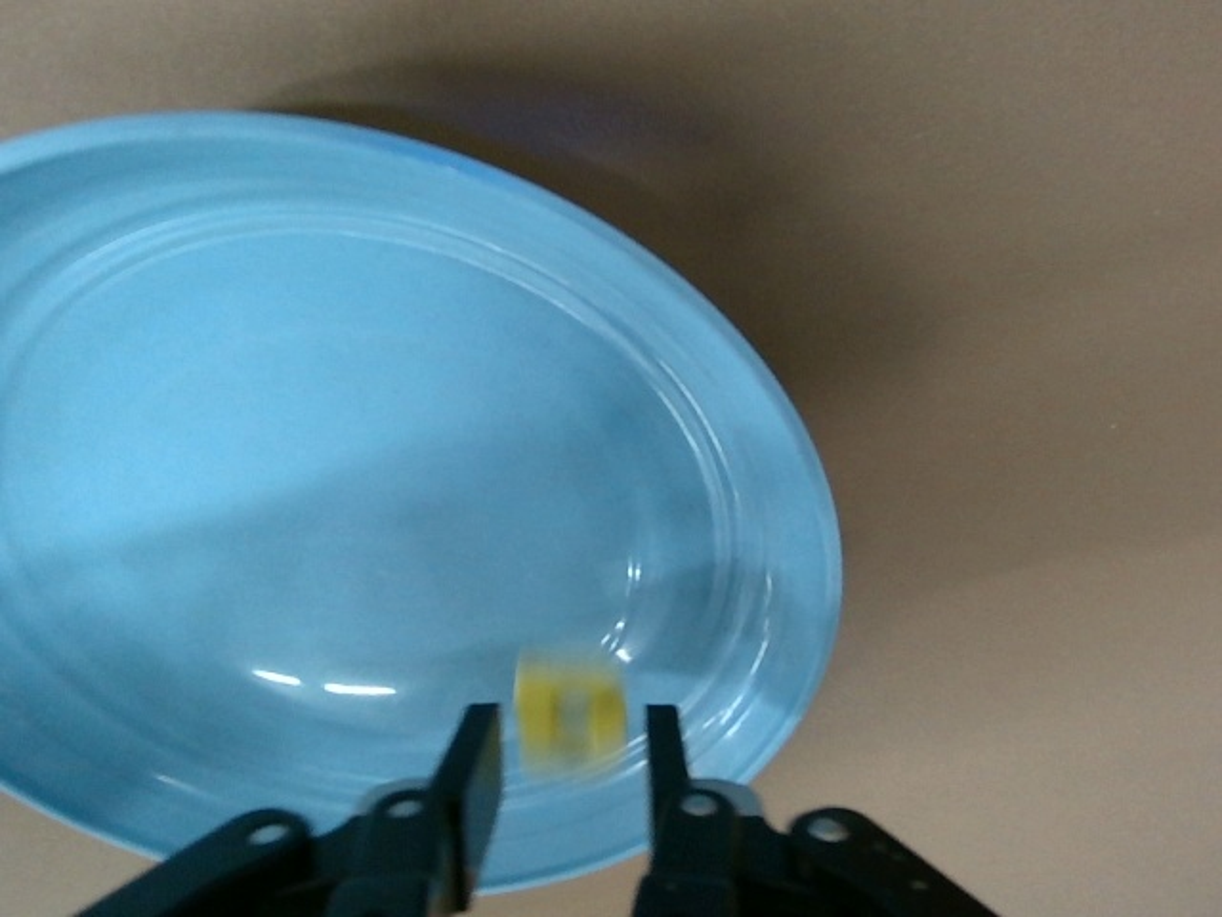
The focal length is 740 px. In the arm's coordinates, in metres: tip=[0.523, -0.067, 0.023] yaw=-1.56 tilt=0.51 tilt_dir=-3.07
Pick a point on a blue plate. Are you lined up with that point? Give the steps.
Blue plate: pixel (367, 425)
Where the gripper would land: (570, 746)
Error right in the image: about -0.037 m
Error up in the image: about 0.068 m
Image right, in the arm's axes = (cos(yaw), sin(yaw)) = (cos(-1.56), sin(-1.56)) = (0.011, -1.000)
Image up, in the arm's axes = (-sin(yaw), cos(yaw)) = (1.000, 0.011)
Move = error right * image right + error up * image up = -0.037 * (0.011, -1.000) + 0.068 * (1.000, 0.011) = (0.068, 0.038) m
New position = tip + move = (0.523, -0.067) + (0.068, 0.038) = (0.591, -0.029) m
Distance to move = sqrt(0.068^2 + 0.038^2) = 0.078 m
Lined up (within 0.02 m)? 0.078 >= 0.02, so no
